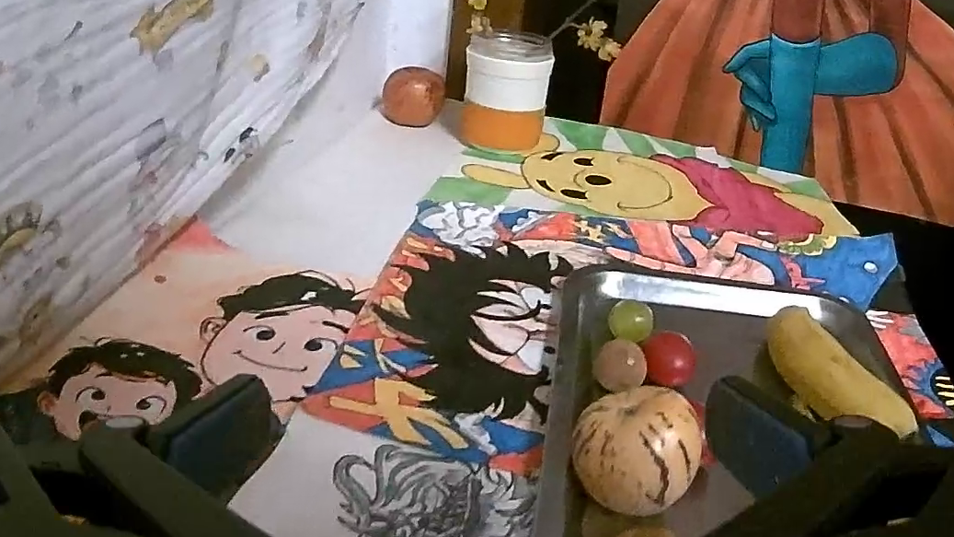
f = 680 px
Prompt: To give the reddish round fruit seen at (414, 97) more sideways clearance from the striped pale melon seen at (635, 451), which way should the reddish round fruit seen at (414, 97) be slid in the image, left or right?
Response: Left

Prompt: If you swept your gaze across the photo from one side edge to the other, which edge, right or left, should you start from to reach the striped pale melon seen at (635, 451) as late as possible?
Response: Left

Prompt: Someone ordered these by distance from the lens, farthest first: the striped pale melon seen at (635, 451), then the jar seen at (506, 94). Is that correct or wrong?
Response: Wrong

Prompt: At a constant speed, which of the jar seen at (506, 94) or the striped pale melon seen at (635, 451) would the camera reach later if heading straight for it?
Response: The jar

